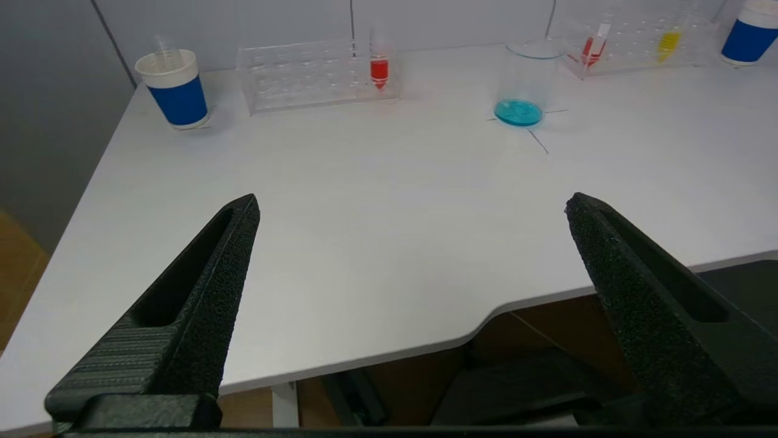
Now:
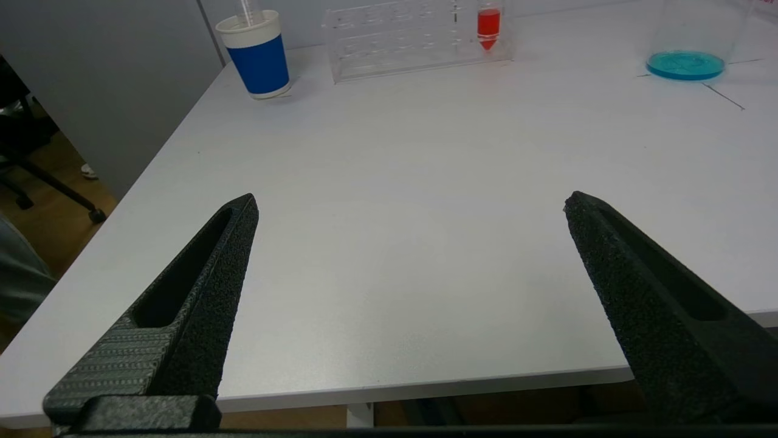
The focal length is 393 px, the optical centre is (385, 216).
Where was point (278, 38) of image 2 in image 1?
[196, 78]
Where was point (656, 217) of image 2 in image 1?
[485, 237]
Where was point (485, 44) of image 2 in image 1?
[377, 85]
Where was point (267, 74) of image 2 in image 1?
[187, 108]
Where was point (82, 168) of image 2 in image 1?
out of view
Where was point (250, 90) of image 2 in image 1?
[171, 122]
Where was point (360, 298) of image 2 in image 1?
[290, 309]
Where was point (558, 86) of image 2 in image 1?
[432, 126]
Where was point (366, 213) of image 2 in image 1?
[289, 242]
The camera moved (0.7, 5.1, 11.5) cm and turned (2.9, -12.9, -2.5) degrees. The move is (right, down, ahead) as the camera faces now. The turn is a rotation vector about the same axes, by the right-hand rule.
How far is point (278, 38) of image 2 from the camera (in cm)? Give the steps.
In image 1: (196, 78)
Lens distortion: small
Corrected for the turn = (196, 78) rotated by (-2.9, 12.9, 2.5) degrees = (303, 104)
Disparity in y = 104 - 38 = 66 px
Pixels from centre = 104 - 216 = -112 px
Depth = (focal length × move down - pixels from centre × move ahead) / disparity = (393 × 5.1 - (-112) × 11.5) / 66 = (2004.3 - (-1288)) / 66 = 3292.3 / 66 = 49.9 cm
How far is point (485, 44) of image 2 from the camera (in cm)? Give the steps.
In image 1: (377, 85)
Lens distortion: small
Corrected for the turn = (377, 85) rotated by (-2.9, 12.9, 2.5) degrees = (471, 106)
Disparity in y = 106 - 44 = 62 px
Pixels from centre = 106 - 216 = -110 px
Depth = (focal length × move down - pixels from centre × move ahead) / disparity = (393 × 5.1 - (-110) × 11.5) / 62 = (2004.3 - (-1265)) / 62 = 3269.3 / 62 = 52.7 cm
